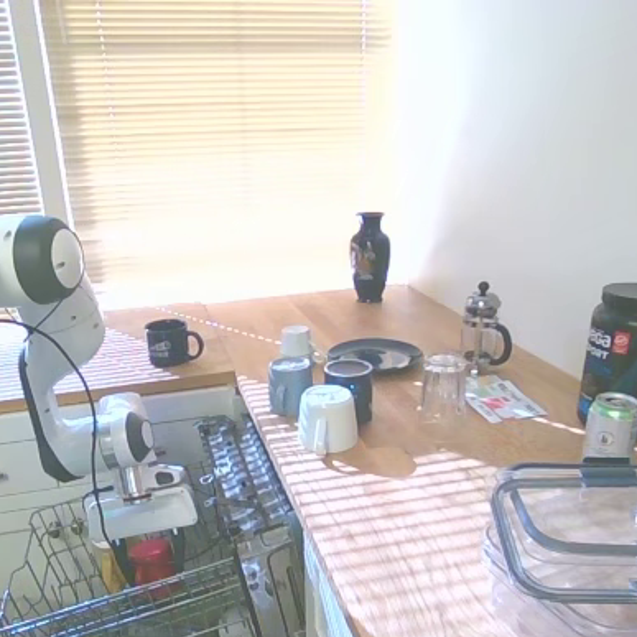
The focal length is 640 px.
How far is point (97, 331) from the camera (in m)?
0.908
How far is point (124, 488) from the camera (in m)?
1.128
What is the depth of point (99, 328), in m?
0.910
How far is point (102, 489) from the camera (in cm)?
116.8
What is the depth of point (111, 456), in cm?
104.2
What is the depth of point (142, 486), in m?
1.130
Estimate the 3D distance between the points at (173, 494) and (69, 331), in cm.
39.2
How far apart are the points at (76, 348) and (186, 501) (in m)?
0.374
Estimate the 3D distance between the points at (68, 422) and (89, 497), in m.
0.180
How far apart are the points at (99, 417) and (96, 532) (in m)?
0.236
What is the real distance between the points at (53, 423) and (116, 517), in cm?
23.6
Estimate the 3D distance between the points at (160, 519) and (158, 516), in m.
0.007
